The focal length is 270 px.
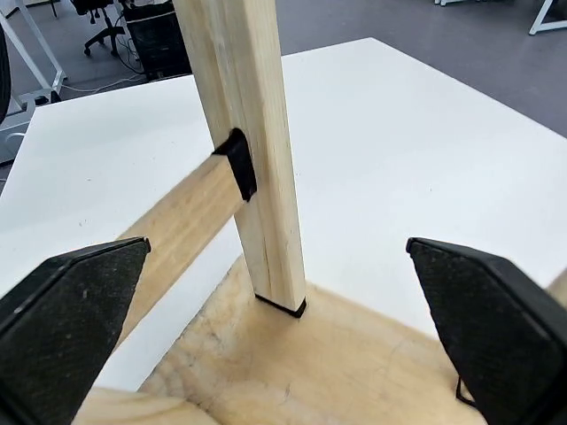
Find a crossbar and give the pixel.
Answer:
(176, 221)

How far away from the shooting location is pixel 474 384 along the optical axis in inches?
2.52

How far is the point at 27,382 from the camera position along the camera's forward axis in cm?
6.1

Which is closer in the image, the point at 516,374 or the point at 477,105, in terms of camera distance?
the point at 516,374

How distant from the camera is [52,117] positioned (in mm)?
449

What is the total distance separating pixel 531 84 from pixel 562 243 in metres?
2.369

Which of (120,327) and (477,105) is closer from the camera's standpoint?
(120,327)

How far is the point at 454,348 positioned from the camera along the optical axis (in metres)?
0.075

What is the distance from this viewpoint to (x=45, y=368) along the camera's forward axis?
0.067 meters

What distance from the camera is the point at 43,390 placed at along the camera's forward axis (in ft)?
0.207

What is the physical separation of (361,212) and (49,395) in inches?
10.18

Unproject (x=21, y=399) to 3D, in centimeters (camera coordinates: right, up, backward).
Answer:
(-5.7, -3.8, -5.8)

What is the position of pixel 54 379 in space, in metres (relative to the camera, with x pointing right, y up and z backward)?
(-0.057, -0.038, -0.067)

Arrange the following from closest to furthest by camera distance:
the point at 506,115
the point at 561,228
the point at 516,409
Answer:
the point at 516,409 → the point at 561,228 → the point at 506,115

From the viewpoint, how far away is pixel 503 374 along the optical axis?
0.214 ft

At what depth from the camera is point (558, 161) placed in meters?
0.309
